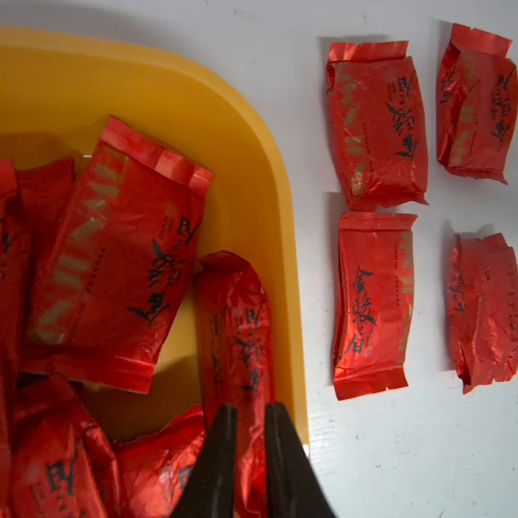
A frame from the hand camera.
**depth of the edge-on tea bag at (236, 326)
[m]**
0.108 m or so.

**What's the remaining forward stroke to the box at (223, 106) in m?**
It's 0.054 m.

**L/R offset to the edge-on tea bag at (236, 326) from the tips in m?**
About 0.006 m left, I think.

**Gripper-to-box at (223, 106) alignment offset, please. [m]**
About 0.011 m left and 0.082 m up.

**wrist view, how much up or down to line the jaws with the edge-on tea bag at (236, 326) in m?**
It's 0.015 m up.

